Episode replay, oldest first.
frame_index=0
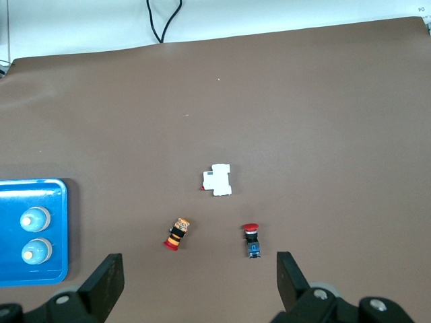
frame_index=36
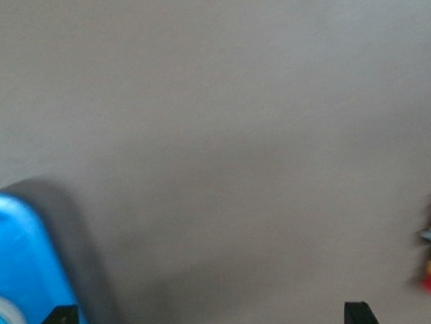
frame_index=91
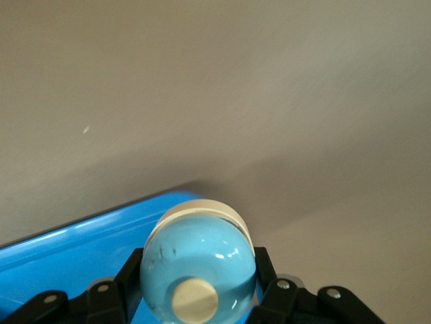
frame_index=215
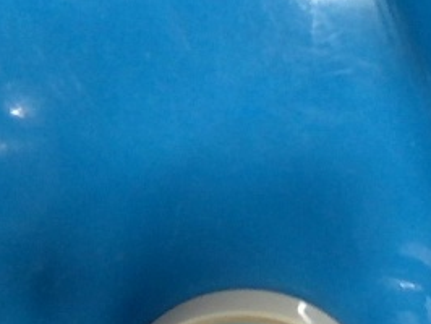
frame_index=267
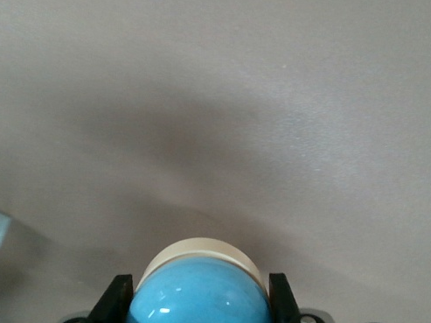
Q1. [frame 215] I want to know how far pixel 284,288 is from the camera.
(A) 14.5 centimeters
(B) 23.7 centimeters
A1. A

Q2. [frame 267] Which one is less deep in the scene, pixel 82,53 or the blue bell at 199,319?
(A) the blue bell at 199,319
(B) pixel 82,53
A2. A

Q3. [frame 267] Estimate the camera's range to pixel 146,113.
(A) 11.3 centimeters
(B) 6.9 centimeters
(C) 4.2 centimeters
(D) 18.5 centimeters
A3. D

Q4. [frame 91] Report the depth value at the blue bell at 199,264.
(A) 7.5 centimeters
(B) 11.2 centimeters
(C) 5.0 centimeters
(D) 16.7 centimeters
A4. B

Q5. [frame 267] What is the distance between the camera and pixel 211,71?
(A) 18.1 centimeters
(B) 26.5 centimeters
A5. A

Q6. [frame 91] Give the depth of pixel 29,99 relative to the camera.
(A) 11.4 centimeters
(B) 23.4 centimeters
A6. B

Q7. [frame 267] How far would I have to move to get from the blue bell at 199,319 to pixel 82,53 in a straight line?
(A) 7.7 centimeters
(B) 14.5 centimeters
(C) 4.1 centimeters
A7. B

